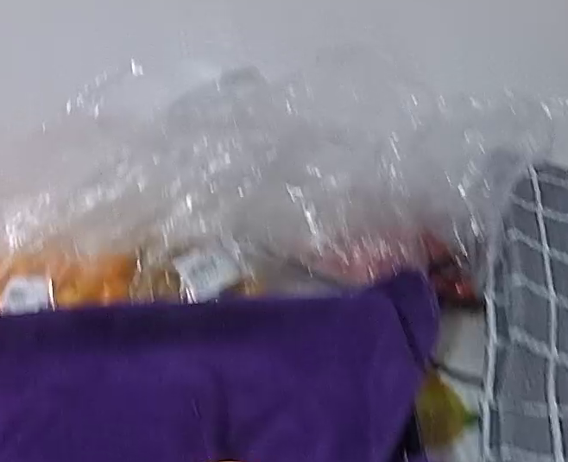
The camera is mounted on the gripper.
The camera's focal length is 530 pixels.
[request] Between the purple cloth at (133, 410) and the surface at (245, 89), which is further from where the shot was taken?
1) the purple cloth at (133, 410) 2) the surface at (245, 89)
[reply] 2) the surface at (245, 89)
[request] The surface at (194, 50) and the surface at (129, 345): which one is nearer to the camera?
1) the surface at (129, 345) 2) the surface at (194, 50)
[reply] 1) the surface at (129, 345)
[request] In terms of distance from the camera, by what margin does the surface at (522, 89) exceed the surface at (103, 395)?
1) 120cm 2) 19cm 3) 65cm 4) 35cm
[reply] 2) 19cm
